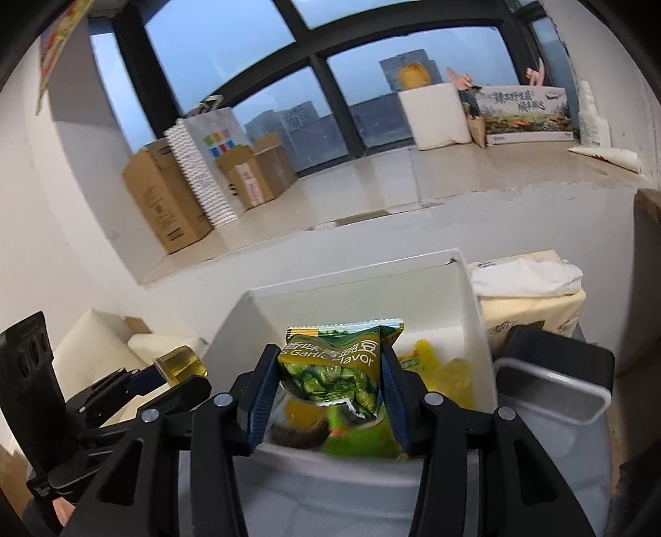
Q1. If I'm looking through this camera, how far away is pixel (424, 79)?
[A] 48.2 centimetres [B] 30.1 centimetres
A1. [A]

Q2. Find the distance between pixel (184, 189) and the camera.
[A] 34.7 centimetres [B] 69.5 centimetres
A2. [B]

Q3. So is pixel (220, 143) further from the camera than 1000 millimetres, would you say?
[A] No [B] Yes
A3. [A]

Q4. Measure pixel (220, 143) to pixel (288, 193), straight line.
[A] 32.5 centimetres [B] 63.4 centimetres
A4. [A]

